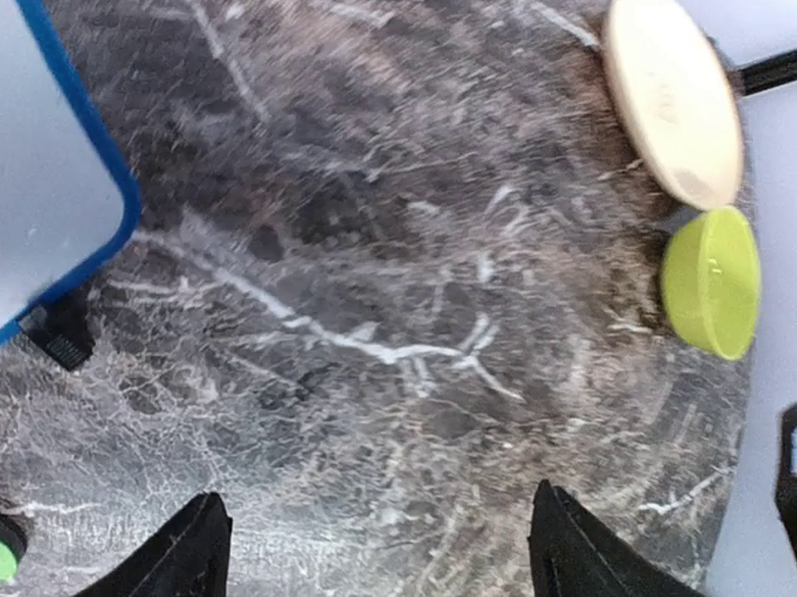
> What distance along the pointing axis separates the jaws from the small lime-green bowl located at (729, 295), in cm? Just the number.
21.2
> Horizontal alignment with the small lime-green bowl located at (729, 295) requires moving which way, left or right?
right
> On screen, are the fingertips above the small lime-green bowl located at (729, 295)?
no
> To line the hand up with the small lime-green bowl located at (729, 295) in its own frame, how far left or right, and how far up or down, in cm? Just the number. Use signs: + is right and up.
29.3, -5.7
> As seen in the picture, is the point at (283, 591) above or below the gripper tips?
below
